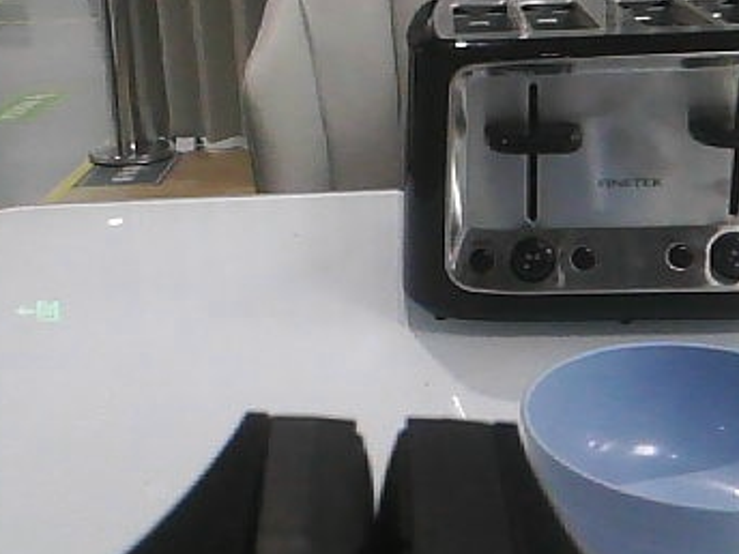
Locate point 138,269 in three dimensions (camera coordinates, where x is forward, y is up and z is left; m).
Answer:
(0.785, 0.006, 0.172)

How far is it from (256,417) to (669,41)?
1.711 feet

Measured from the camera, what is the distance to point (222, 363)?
0.625 m

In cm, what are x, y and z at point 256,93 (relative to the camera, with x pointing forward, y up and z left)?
(141.5, 24.8, 15.2)

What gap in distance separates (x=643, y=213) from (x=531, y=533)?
0.546 meters

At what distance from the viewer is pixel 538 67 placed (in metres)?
0.586

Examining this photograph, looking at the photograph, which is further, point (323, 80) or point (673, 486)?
point (323, 80)

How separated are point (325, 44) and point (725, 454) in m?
1.158

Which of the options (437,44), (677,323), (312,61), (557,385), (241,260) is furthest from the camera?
(312,61)

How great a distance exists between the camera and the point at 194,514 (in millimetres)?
94

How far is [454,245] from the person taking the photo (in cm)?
62.8

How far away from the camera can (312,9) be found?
1518 mm

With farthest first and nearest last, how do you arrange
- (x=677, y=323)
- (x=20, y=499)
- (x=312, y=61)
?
(x=312, y=61), (x=677, y=323), (x=20, y=499)

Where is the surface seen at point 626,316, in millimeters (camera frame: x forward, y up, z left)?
(633, -24, -155)

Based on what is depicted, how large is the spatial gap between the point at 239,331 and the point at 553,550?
584 mm

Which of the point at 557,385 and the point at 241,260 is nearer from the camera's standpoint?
the point at 557,385

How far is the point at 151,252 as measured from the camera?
2.691 feet

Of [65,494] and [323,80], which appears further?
[323,80]

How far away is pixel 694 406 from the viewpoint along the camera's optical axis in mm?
480

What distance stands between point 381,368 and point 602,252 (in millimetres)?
148

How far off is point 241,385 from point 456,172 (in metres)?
0.174

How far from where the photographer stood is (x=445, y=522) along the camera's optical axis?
94 mm

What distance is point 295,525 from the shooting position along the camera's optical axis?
0.095 meters
